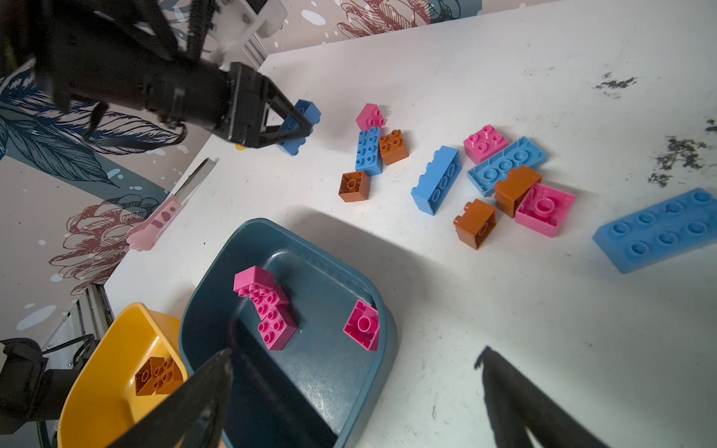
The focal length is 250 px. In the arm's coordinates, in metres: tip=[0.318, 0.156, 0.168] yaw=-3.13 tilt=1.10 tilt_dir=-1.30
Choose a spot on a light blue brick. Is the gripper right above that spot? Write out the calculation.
Light blue brick: pixel (521, 153)
Going straight down, the gripper lands at: (438, 378)
Error right in the picture: about 0.117 m
Error up in the picture: about 0.180 m
Picture right, in the arm's axes = (cos(yaw), sin(yaw)) = (cos(-3.13), sin(-3.13)) = (-1.000, -0.012)
Picture up, in the arm's axes = (-sin(yaw), cos(yaw)) = (0.012, -1.000)
Move = error right * picture right + error up * picture up = 0.117 * (-1.000, -0.012) + 0.180 * (0.012, -1.000) = (-0.115, -0.181) m
Target = tip + move = (0.318, 0.156) + (-0.115, -0.181) = (0.203, -0.025) m
Length of the move = sqrt((-0.115)^2 + (-0.181)^2) = 0.214 m
Lined up (within 0.02 m)? 0.214 >= 0.02, so no
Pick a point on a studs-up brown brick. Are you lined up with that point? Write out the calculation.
Studs-up brown brick: pixel (511, 189)
Going straight down, the gripper lands at: (438, 378)
Error right in the picture: about 0.094 m
Error up in the picture: about 0.131 m
Picture right, in the arm's axes = (cos(yaw), sin(yaw)) = (cos(-3.13), sin(-3.13)) = (-1.000, -0.012)
Picture up, in the arm's axes = (-sin(yaw), cos(yaw)) = (0.012, -1.000)
Move = error right * picture right + error up * picture up = 0.094 * (-1.000, -0.012) + 0.131 * (0.012, -1.000) = (-0.092, -0.132) m
Target = tip + move = (0.318, 0.156) + (-0.092, -0.132) = (0.226, 0.024) m
Length of the move = sqrt((-0.092)^2 + (-0.132)^2) = 0.161 m
Lined up (within 0.02 m)? 0.161 >= 0.02, so no
